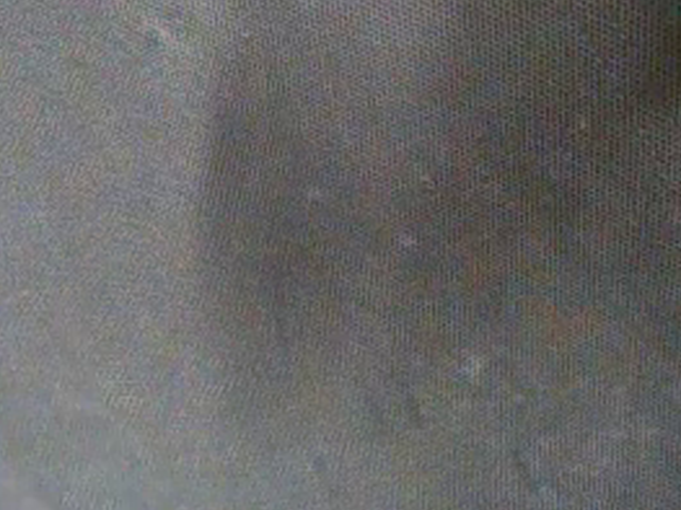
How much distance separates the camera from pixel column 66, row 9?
I'd estimate 14.8 cm.
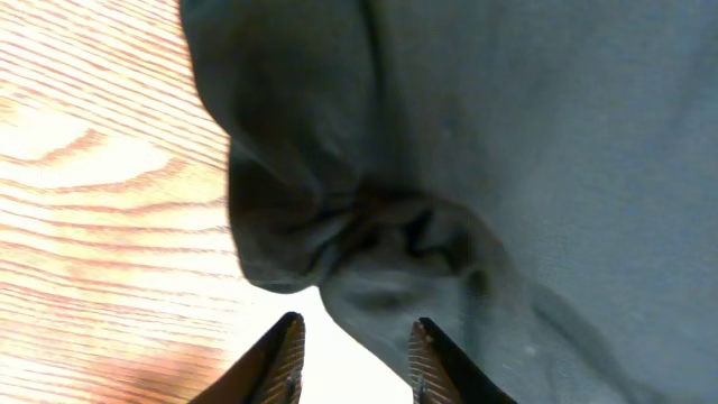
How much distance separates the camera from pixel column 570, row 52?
I'd estimate 12.7 cm.
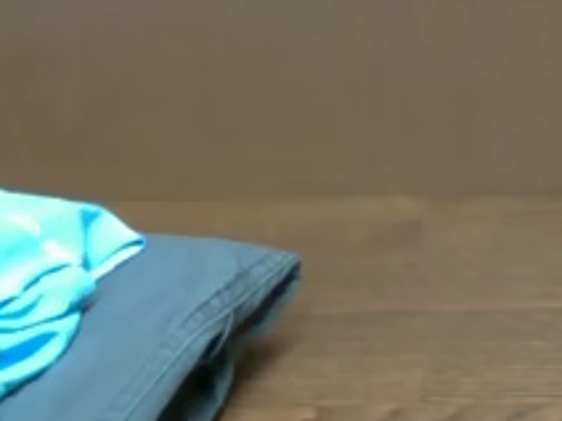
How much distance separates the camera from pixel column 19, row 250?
I'd estimate 40.1 cm.
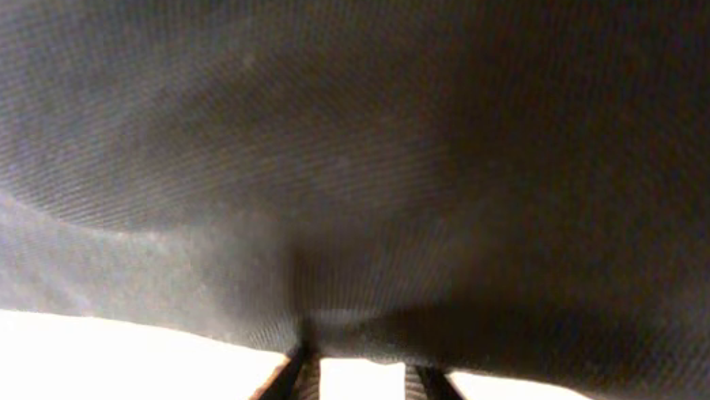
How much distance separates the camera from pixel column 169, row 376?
I'd estimate 15.6 cm.
